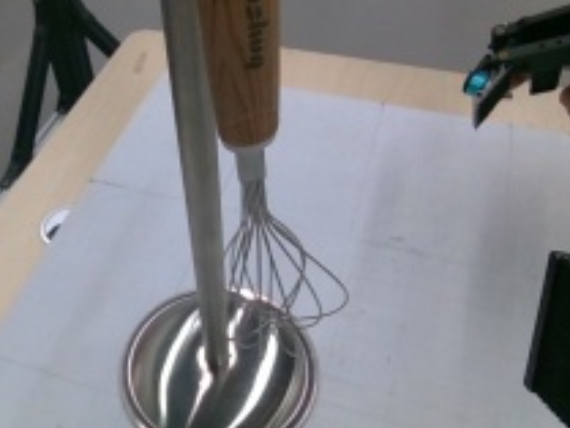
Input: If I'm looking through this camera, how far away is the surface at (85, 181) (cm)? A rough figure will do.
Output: The camera is 59 cm from the surface at (85, 181).
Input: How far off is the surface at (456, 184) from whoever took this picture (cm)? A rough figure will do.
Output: The camera is 59 cm from the surface at (456, 184).
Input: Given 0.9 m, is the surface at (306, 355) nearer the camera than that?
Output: yes
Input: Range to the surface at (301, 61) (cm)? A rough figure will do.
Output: About 74 cm from the camera.
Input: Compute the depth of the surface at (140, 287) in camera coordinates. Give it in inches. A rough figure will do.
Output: Approximately 19 in.
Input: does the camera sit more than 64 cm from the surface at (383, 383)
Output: no
